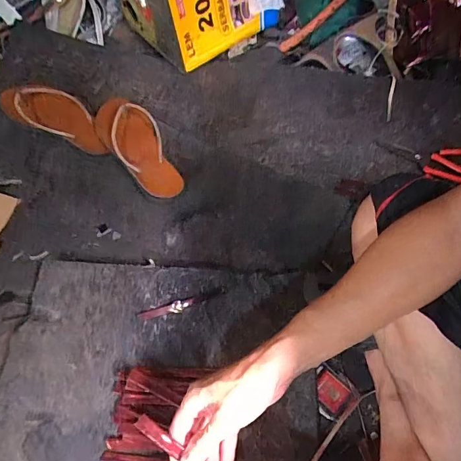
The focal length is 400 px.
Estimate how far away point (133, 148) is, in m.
0.694
